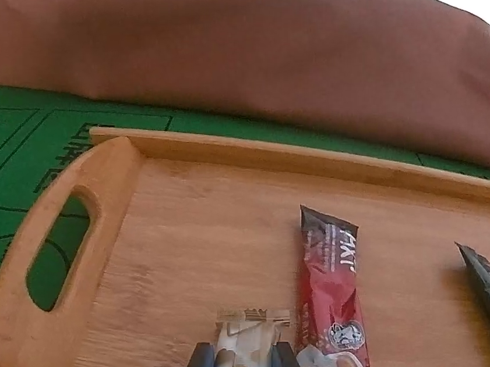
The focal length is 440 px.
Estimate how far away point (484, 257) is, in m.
0.262
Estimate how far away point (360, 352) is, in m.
0.174
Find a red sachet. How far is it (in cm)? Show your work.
Location: (332, 288)
Endpoints: (298, 299), (356, 293)
Apparent size = √((356 - 298)² + (299 - 293)²) = 58 px
Actual size ≈ 2.8 cm
Distance = focal length × actual size / apparent size = 440 × 2.8 / 58 = 21.2 cm
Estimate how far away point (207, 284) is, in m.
0.215
